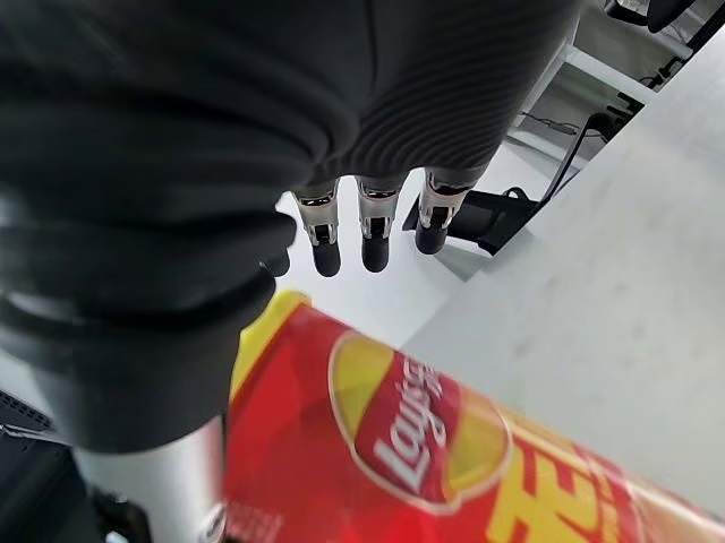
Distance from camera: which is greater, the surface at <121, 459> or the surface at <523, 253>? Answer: the surface at <523, 253>
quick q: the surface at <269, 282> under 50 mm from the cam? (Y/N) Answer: N
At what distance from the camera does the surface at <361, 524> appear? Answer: 98 mm
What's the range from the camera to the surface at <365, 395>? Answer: 119 mm
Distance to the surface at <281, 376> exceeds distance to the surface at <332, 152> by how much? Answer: 45 mm
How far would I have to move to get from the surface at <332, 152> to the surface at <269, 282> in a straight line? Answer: 30 mm
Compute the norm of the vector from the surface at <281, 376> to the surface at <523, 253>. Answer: 538 mm
